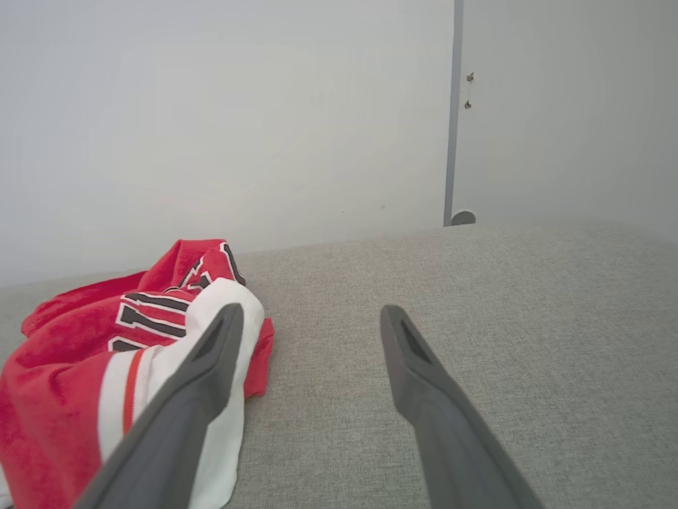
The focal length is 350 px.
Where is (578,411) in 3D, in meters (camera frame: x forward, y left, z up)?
(0.188, -0.128, -0.084)

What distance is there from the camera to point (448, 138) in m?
0.546

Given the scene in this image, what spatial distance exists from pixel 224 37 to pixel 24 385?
478 millimetres

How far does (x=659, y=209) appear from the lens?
680mm

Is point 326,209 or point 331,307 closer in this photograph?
point 331,307

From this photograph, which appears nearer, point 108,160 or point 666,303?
point 666,303

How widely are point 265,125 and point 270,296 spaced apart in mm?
314

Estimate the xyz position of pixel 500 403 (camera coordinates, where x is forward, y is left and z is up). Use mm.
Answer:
(196, -90, -83)

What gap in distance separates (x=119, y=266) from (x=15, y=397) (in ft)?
1.800

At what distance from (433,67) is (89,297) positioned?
0.499 m

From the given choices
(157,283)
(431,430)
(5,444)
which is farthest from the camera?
(157,283)

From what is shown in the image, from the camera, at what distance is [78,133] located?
506 mm

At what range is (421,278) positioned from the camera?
31.1cm

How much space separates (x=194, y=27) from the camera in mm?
459

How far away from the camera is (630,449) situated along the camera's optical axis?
169mm

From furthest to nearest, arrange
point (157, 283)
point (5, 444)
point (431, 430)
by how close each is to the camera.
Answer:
point (157, 283) > point (5, 444) > point (431, 430)

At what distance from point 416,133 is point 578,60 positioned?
0.888ft

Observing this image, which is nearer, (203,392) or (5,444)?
(203,392)

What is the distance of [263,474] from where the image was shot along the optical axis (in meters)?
0.169

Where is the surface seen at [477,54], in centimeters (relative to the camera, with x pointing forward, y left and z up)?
(54.8, -20.2, 29.3)

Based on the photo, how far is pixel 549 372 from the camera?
8.35 inches

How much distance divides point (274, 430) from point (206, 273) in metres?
0.109

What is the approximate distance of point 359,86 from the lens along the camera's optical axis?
0.504m
